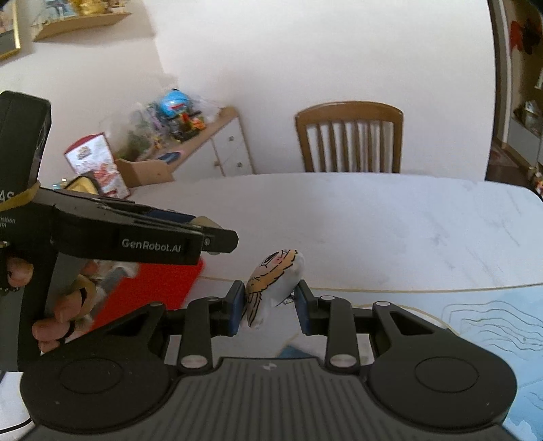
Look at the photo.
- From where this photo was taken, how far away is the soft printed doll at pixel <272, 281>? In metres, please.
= 0.126
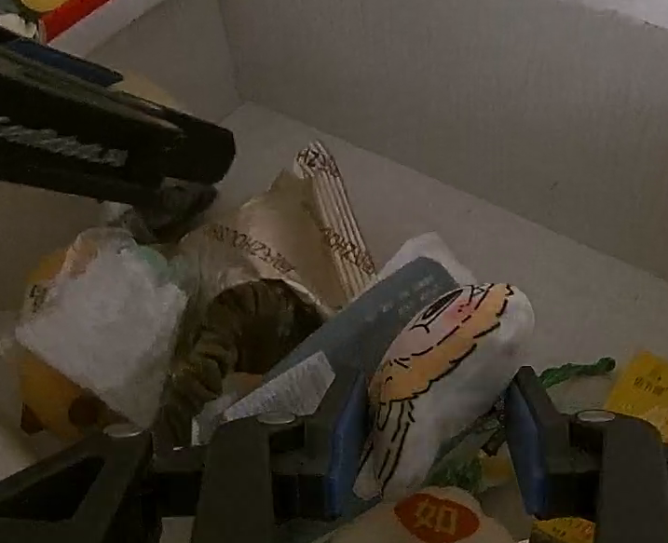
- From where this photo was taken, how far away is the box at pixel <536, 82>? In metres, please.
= 0.233
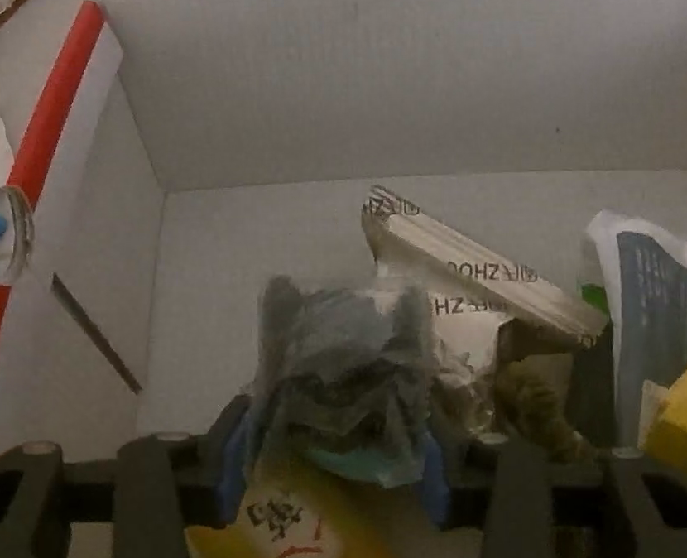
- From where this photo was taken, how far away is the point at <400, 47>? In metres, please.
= 0.218
